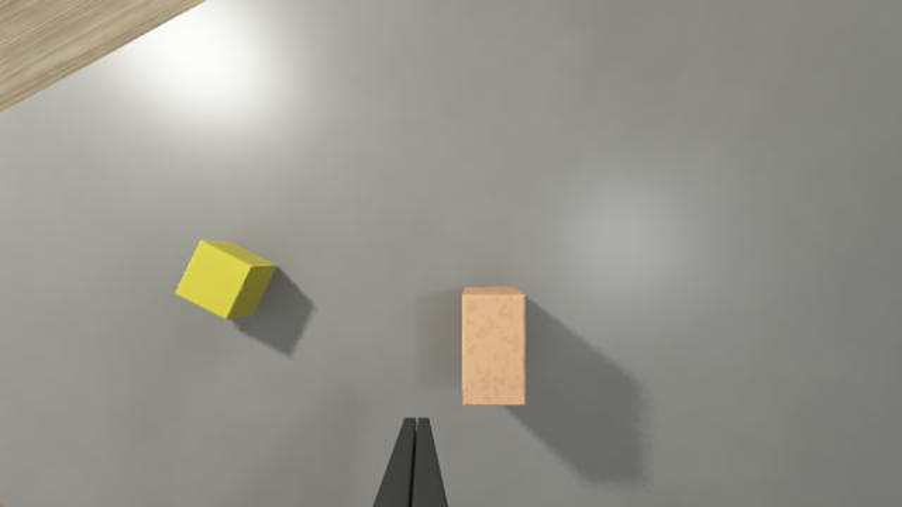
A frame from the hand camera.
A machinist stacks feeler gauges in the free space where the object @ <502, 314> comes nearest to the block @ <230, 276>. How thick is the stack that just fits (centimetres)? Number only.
9.1
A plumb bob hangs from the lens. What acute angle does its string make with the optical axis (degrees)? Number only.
3
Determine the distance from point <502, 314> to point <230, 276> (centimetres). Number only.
11.9
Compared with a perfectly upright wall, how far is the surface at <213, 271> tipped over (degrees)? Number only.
90
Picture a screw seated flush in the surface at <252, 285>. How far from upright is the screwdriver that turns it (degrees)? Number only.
90
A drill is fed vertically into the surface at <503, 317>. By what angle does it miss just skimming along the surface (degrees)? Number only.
90
